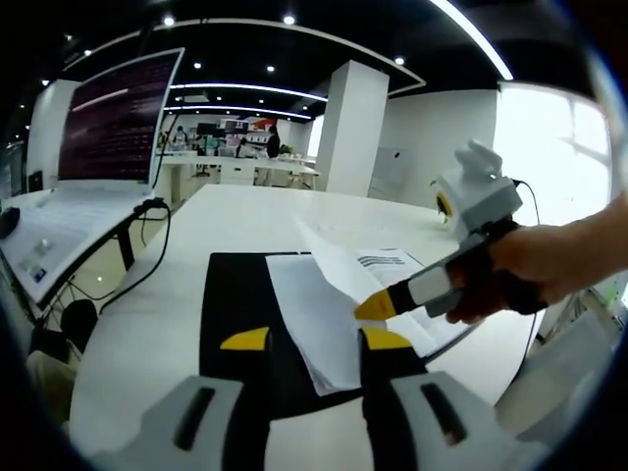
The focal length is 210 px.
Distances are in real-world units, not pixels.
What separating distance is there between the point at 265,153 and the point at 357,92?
175.8 cm

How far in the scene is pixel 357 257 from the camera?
0.45 meters

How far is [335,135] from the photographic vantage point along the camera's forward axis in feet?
8.93

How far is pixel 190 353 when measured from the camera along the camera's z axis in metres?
0.17

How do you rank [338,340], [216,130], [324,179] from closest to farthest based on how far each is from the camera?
[338,340]
[324,179]
[216,130]

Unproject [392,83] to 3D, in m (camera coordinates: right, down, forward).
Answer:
(1.528, -3.002, 3.080)

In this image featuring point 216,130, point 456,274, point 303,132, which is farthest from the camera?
point 303,132

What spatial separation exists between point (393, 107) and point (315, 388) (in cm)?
448.9

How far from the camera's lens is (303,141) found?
6.29 m

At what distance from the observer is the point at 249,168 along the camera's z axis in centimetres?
221.7

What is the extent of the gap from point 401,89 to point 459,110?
4.693ft

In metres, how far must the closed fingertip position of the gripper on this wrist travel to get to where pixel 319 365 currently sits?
0.12

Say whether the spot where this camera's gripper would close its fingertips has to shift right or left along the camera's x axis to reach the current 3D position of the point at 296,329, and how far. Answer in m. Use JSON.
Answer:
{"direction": "left", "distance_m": 0.028}

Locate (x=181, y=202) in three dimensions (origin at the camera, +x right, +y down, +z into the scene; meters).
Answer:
(-2.128, -0.512, 2.730)

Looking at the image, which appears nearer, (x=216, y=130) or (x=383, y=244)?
(x=383, y=244)

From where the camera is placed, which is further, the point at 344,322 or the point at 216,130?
the point at 216,130

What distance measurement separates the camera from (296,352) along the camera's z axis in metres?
0.21

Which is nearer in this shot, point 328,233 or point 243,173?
point 328,233

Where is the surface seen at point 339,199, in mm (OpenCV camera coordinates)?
(118, -182, 1050)

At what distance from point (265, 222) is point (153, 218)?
8.110 feet

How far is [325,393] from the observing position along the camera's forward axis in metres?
0.16

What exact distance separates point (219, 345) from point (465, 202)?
0.28 m

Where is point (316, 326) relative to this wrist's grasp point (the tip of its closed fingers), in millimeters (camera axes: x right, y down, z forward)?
(-3, 62, 140)

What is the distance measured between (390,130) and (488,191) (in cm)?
414.7

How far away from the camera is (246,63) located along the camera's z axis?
9.692 feet

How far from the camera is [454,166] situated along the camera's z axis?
229.5cm

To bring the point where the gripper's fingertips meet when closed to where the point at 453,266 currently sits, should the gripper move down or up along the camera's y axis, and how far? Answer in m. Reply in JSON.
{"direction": "up", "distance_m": 0.036}
